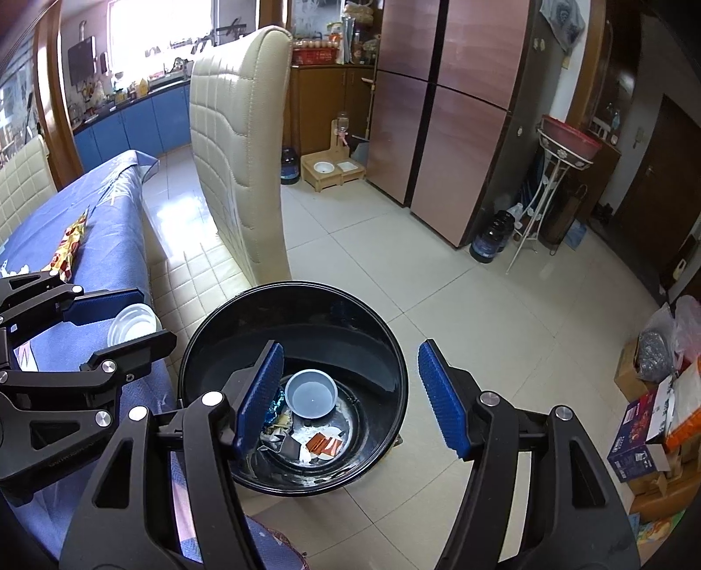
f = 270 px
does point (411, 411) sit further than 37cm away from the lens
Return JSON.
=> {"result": true}
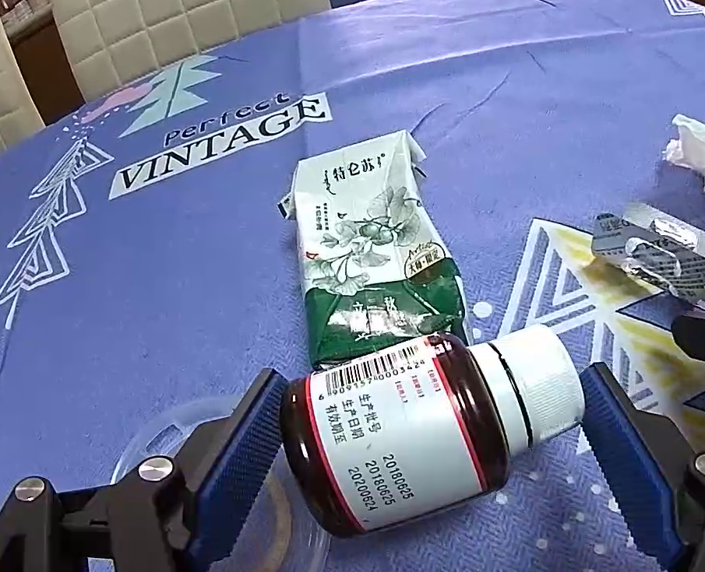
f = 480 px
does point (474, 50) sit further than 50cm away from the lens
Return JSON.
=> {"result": false}
